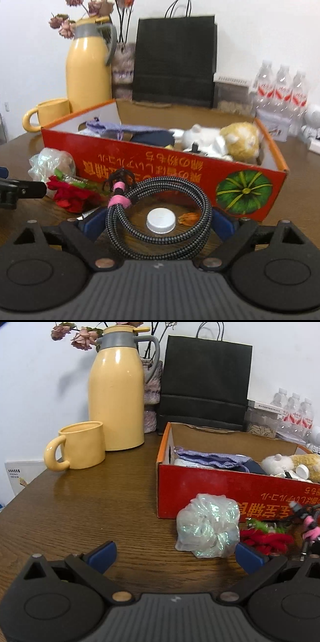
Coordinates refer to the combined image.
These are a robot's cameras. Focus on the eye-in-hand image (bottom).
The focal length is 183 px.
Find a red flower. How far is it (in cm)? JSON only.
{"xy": [264, 539], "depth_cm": 15.1}
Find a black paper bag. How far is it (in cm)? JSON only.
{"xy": [205, 386], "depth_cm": 44.9}
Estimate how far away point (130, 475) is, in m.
0.308
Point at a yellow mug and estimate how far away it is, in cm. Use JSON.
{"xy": [78, 446], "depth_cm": 29.1}
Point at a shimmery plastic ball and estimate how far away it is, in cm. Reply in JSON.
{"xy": [208, 526], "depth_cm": 15.1}
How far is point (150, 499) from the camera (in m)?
0.252
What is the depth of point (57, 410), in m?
0.584
